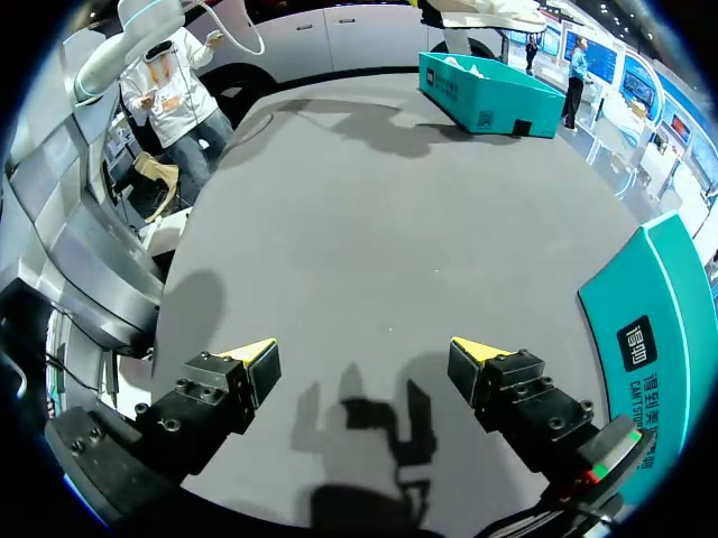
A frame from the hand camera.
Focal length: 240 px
Does the spot at pixel (388, 379) lie beyond 9 cm of the camera? Answer yes or no. Answer: Yes.
Please tell me the depth of the spot at pixel (405, 319) as seen from the camera. [centimeters] Answer: 24.2 cm.
Identify whichever of the spot at pixel (527, 149) and the spot at pixel (181, 315) lies farther from the camera. Answer: The spot at pixel (527, 149).
What depth would a depth sensor at the camera report for the spot at pixel (518, 145) in centimeters? Answer: 41.7 cm.
Does the spot at pixel (232, 211) appear closer to the camera than the spot at pixel (402, 121) in this picture? Answer yes or no. Answer: Yes.
For the log: distance between the spot at pixel (402, 121) and the spot at pixel (181, 315) in centimeters? Answer: 58.5 cm.
